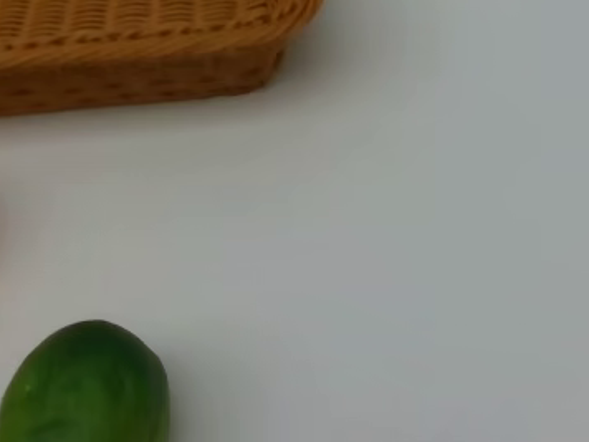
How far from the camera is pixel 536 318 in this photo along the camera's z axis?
43.8 cm

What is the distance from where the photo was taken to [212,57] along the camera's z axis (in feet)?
1.647

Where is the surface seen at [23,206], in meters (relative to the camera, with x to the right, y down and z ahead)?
(-0.134, -0.008, 0.508)

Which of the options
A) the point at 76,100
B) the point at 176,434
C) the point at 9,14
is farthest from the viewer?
the point at 9,14

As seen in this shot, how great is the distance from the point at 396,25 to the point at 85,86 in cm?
17.7

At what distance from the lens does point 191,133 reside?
530mm

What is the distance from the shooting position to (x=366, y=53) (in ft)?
1.825

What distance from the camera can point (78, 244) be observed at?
49.0cm

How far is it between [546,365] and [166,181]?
20.7 cm

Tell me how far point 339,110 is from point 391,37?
2.51 inches

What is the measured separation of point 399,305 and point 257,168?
0.110 m

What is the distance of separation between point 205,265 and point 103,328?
0.082m

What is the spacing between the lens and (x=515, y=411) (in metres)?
0.412

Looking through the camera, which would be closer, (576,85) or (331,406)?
(331,406)

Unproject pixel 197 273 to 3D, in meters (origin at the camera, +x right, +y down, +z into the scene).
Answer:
(-0.045, 0.024, 0.472)

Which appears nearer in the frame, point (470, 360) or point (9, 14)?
point (470, 360)

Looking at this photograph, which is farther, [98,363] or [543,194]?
[543,194]

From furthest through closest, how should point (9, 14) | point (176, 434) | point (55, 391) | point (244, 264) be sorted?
point (9, 14), point (244, 264), point (176, 434), point (55, 391)

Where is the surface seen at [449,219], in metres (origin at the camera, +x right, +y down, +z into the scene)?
(0.074, -0.001, 0.477)

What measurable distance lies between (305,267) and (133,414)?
120 mm

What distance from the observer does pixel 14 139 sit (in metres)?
0.538

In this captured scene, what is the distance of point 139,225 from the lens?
19.40 inches

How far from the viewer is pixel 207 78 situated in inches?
20.59
